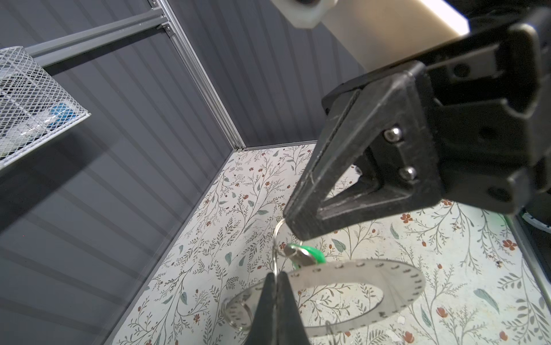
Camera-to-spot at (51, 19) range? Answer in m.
0.379 m
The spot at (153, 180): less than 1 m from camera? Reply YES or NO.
YES
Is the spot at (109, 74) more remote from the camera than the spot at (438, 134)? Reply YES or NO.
YES
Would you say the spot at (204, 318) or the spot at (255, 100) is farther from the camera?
the spot at (255, 100)
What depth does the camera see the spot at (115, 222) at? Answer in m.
0.467 m
